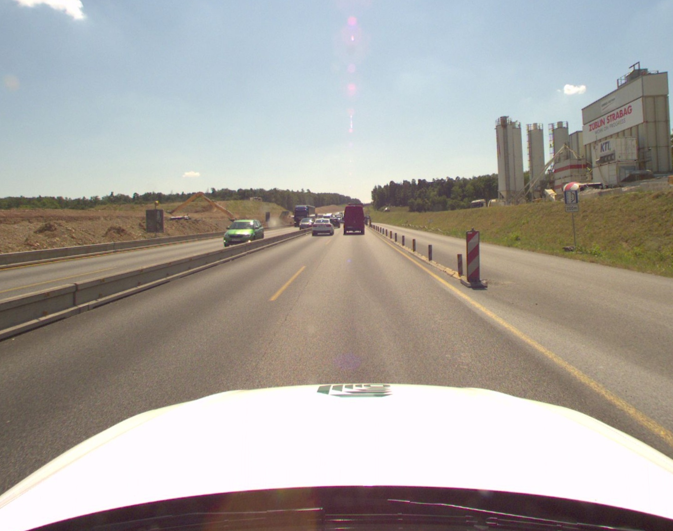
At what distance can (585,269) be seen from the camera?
12.5m

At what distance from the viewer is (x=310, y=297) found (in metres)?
8.76

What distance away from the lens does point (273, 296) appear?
9064 millimetres

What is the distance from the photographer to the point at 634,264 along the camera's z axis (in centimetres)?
1375

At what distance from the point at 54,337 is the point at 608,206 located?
83.9ft

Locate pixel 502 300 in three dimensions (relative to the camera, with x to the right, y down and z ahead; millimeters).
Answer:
(3051, 607, 8188)

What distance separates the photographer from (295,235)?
115 feet

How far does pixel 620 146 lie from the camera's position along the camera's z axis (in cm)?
5078

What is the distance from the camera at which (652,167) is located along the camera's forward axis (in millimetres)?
51578

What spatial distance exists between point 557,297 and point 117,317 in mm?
7639

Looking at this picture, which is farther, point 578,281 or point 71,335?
point 578,281

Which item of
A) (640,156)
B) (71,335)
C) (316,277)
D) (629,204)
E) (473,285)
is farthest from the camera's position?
(640,156)

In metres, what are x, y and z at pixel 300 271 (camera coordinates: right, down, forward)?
(-1.04, 0.14, 13.10)

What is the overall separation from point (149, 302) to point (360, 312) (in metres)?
4.10

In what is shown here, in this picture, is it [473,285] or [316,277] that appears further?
[316,277]

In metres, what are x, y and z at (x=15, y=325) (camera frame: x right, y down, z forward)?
(-4.36, 0.78, 6.34)

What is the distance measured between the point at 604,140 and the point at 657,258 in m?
56.4

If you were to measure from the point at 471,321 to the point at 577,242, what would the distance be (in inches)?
592

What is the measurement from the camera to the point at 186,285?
34.8 ft

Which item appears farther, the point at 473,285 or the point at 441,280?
the point at 441,280

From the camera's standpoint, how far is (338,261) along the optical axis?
1602cm

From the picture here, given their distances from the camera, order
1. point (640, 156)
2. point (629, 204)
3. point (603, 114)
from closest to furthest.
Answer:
point (629, 204)
point (640, 156)
point (603, 114)

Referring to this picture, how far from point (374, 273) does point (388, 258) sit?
15.5ft
